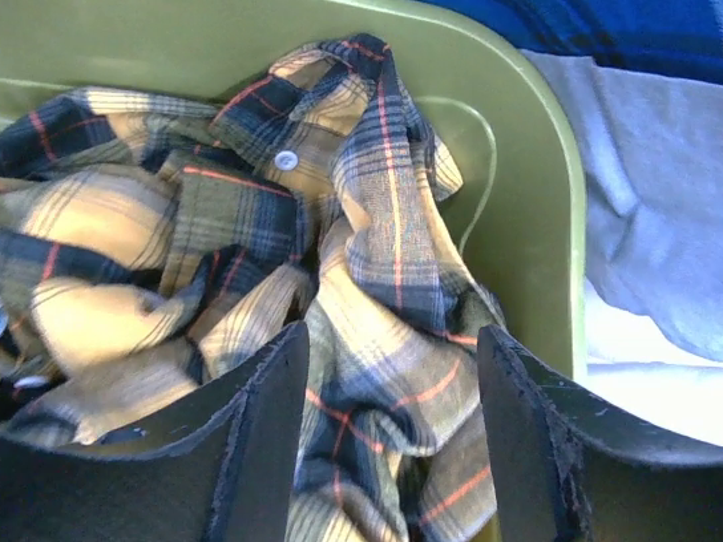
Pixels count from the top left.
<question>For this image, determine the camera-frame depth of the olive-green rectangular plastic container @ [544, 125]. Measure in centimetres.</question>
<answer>21.9</answer>
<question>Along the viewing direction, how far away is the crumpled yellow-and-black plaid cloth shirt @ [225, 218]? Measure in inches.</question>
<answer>9.4</answer>
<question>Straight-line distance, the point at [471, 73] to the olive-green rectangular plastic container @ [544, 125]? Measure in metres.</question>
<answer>0.040</answer>
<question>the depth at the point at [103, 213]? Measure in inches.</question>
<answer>8.9</answer>
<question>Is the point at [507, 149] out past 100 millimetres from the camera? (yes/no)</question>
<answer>Yes.</answer>
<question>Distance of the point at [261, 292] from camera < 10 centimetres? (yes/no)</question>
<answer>No.</answer>
